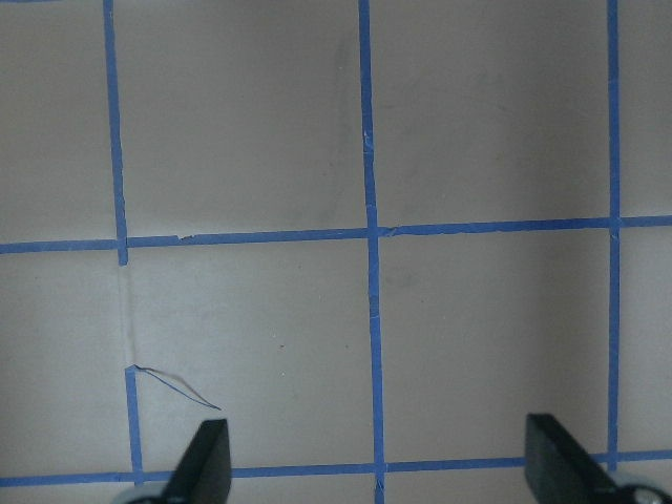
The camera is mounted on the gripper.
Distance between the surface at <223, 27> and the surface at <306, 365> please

Approximately 33.6 cm.

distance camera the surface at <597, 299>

Approximately 48.3 cm.

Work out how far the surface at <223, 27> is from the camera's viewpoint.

Approximately 46.1 cm.

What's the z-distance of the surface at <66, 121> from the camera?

Approximately 46.8 cm.

